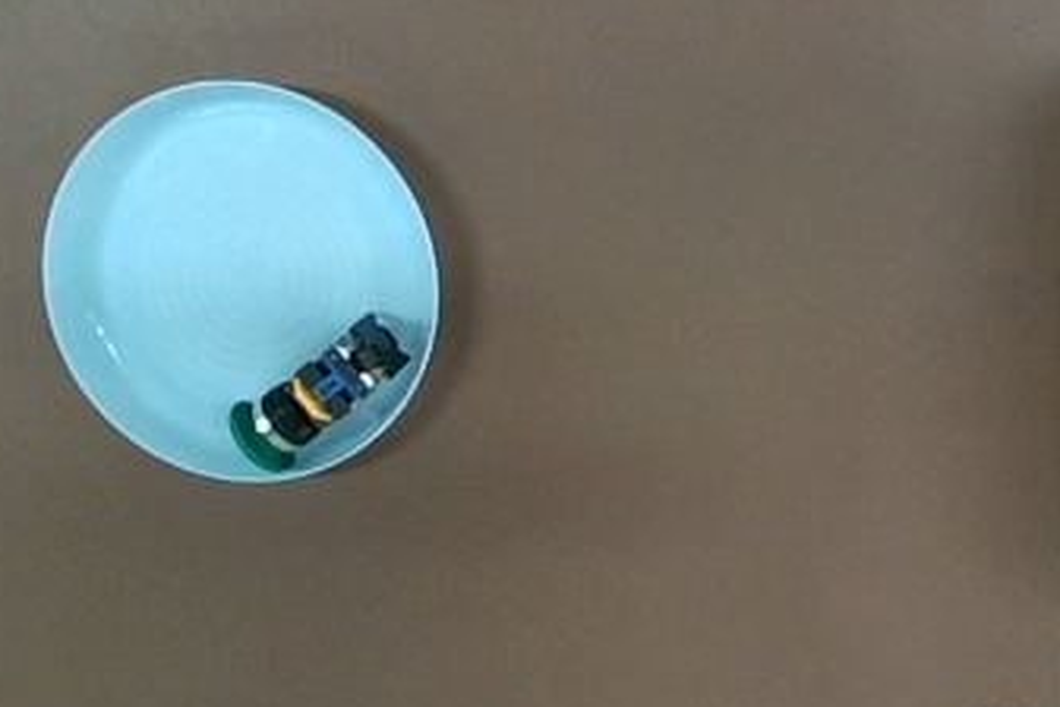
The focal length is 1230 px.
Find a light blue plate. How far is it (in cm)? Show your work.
Pixel: (225, 228)
Edges: (239, 83), (239, 481)
Span in pixels = 481 - 83 = 398 px
Real span: about 18.1 cm
Distance from the camera = focal length * real span / span in pixels = 1230 * 18.1 / 398 = 55.9 cm
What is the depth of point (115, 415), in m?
0.56
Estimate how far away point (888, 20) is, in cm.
52.7
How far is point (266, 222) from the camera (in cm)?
55.8
